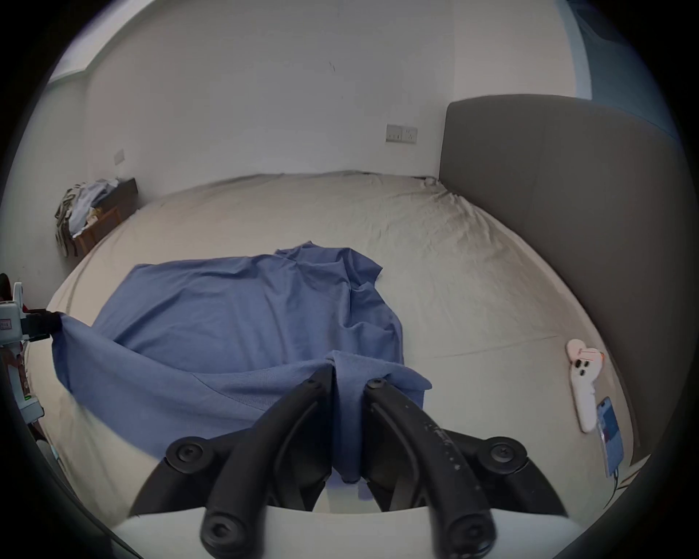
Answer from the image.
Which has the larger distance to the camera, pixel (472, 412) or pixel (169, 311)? That would be pixel (169, 311).
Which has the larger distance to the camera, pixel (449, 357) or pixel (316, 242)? That would be pixel (316, 242).
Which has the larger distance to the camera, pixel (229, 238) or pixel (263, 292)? That would be pixel (229, 238).
